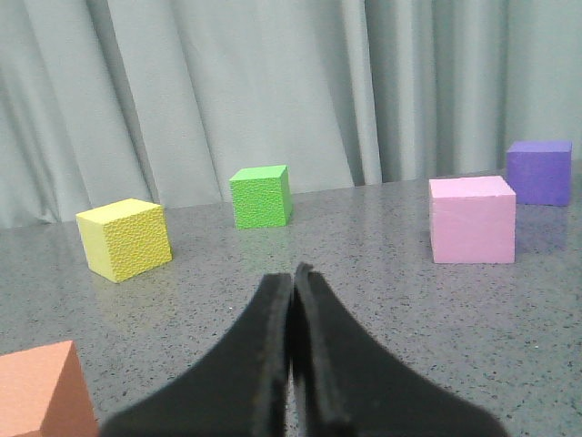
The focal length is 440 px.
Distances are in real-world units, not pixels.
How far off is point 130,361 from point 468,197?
0.279 metres

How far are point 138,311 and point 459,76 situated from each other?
0.529 meters

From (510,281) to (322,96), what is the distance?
0.376 meters

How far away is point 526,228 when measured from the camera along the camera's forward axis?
0.434 meters

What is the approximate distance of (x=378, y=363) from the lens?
74mm

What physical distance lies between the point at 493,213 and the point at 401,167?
12.68 inches

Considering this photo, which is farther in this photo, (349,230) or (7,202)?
(7,202)

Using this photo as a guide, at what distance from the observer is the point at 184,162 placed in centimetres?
63.4

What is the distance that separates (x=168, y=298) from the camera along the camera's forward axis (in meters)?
0.378

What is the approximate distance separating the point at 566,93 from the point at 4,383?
0.717m

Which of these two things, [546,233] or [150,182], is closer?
[546,233]

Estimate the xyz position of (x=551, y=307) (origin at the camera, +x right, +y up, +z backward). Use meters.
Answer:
(0.174, -0.073, -0.302)

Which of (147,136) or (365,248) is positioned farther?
(147,136)

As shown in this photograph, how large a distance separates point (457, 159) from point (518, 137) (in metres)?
0.098

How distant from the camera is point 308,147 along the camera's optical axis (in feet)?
2.119

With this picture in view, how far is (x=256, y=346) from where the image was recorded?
8.0 centimetres

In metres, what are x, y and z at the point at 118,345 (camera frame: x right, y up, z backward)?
(-0.122, -0.104, -0.317)

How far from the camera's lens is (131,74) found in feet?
1.944

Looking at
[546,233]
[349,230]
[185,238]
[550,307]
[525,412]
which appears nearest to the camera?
[525,412]

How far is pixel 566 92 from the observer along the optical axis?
637 millimetres

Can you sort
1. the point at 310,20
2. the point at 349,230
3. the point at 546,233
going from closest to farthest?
the point at 546,233
the point at 349,230
the point at 310,20

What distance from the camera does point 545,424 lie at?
8.25 inches

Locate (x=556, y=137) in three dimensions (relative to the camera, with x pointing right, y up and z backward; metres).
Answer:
(0.388, 0.090, -0.661)
